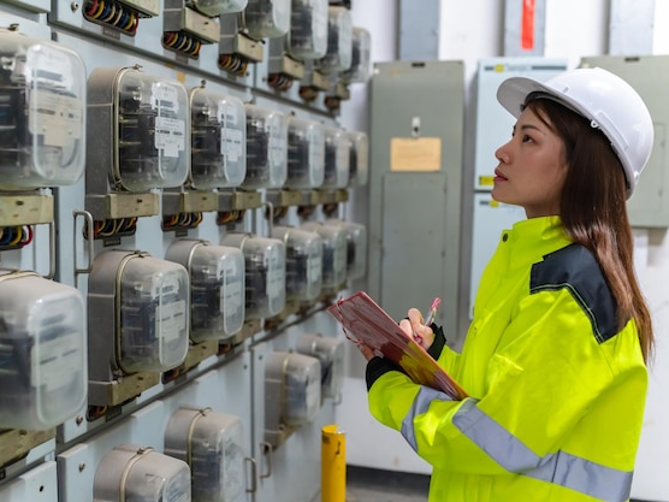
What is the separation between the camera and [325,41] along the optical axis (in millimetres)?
2594

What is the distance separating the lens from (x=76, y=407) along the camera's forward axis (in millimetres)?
1243

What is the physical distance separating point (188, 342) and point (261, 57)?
3.13 feet

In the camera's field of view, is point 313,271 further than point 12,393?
Yes

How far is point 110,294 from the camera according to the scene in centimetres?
149

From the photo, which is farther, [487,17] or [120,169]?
[487,17]

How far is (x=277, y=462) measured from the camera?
8.73 feet

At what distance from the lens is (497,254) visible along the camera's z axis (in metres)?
1.56

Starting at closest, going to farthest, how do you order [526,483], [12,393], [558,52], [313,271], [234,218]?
[12,393], [526,483], [234,218], [313,271], [558,52]

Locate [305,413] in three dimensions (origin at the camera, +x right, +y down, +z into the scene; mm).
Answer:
(-105, 580, 2591)

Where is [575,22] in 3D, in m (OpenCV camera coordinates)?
(1.07, -1.02, 3.25)

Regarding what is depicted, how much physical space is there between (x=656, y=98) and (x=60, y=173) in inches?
104

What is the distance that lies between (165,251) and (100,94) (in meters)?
0.46

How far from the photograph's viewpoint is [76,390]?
1246 millimetres

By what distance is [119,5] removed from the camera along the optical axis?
151cm

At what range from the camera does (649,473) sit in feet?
11.0

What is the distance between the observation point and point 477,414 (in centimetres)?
129

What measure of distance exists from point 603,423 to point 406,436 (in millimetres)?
362

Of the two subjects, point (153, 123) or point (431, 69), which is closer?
point (153, 123)

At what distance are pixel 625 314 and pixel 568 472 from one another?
308 mm

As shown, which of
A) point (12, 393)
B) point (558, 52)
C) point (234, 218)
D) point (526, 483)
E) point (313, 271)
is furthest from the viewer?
point (558, 52)

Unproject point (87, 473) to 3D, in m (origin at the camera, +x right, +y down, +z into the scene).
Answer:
(-0.51, 0.46, 1.50)

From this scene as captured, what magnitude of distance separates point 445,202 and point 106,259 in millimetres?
2087
